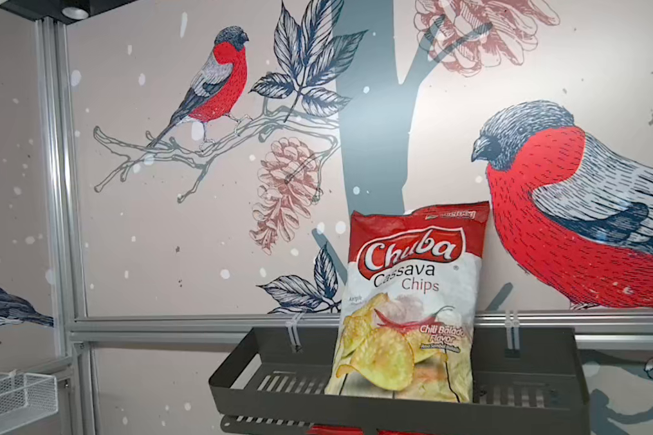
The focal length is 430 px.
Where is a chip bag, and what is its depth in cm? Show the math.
Pixel: (415, 257)
Edges: (398, 397), (415, 210)
Size in the image = sqrt((415 - 398)**2 + (397 - 210)**2) = 188 px
Physical size ~ 22.7 cm
Distance = focal length * physical size / size in the image = 430 * 22.7 / 188 = 51.9 cm
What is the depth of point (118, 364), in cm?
79.0
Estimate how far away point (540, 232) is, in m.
0.53
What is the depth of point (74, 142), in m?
0.80
